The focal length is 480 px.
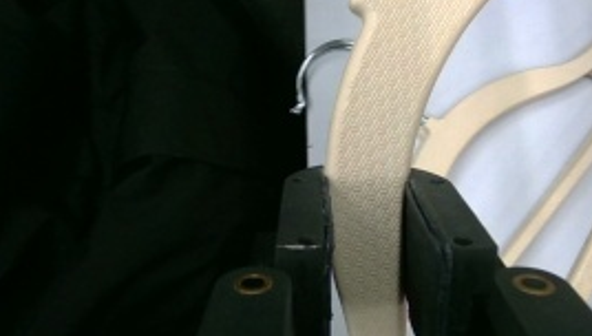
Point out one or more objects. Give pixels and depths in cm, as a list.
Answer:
- dark sleeve (54,135): 32.5 cm

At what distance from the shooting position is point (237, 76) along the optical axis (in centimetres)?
32.6

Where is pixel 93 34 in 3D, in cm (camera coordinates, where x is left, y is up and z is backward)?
(14.7, 9.8, -36.2)

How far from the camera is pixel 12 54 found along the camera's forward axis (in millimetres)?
290

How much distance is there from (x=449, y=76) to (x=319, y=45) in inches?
3.01

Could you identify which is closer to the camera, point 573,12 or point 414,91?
point 414,91

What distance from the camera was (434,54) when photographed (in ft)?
0.297

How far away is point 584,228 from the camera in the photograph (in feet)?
0.722

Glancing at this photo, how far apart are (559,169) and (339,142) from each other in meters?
0.182

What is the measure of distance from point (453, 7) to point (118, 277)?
0.853 feet

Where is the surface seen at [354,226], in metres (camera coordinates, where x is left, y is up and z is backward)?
(-0.012, -0.012, -0.097)

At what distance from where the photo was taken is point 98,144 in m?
0.352

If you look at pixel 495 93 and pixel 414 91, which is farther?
pixel 495 93

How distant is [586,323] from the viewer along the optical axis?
5.9cm

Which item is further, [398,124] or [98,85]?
[98,85]

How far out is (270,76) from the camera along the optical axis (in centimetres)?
34.2

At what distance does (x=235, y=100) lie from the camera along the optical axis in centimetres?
32.1

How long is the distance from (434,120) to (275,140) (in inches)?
4.75
